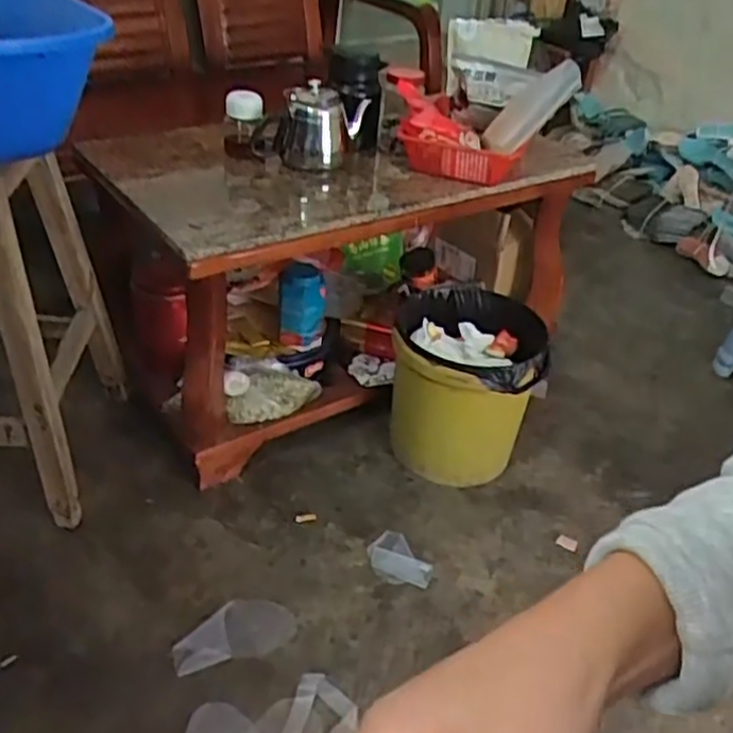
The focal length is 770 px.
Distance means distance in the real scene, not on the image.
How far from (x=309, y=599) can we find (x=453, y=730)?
0.95 metres

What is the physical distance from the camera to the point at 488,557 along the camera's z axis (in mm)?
1253

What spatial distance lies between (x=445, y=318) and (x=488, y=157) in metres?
0.29

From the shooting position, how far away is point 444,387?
1228 millimetres

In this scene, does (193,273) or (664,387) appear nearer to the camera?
(193,273)

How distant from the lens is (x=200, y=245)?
3.587 ft

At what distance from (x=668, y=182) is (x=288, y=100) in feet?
4.41

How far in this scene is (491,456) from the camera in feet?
4.27

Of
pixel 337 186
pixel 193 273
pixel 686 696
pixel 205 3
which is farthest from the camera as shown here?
pixel 205 3

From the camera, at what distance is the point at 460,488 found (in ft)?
4.46

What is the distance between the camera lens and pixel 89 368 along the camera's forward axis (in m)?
1.52

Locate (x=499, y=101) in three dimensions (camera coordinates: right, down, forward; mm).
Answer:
(243, -484, 1399)

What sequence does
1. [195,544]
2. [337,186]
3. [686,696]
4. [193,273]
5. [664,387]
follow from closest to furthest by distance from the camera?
[686,696], [193,273], [195,544], [337,186], [664,387]

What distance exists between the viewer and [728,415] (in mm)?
1563

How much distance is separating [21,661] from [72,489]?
0.902 ft

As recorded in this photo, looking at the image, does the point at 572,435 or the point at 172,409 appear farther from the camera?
the point at 572,435

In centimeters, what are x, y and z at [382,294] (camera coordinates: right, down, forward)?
(3.4, -14.8, 158.2)

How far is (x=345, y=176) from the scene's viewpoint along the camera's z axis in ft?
4.41

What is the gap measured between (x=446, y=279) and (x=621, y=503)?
63.0cm

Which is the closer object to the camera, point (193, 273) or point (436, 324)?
point (193, 273)

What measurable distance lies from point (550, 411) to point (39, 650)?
99.9 centimetres

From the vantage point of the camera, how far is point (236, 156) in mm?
1381

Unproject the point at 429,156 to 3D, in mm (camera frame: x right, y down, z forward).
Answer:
(113, -376, 1375)
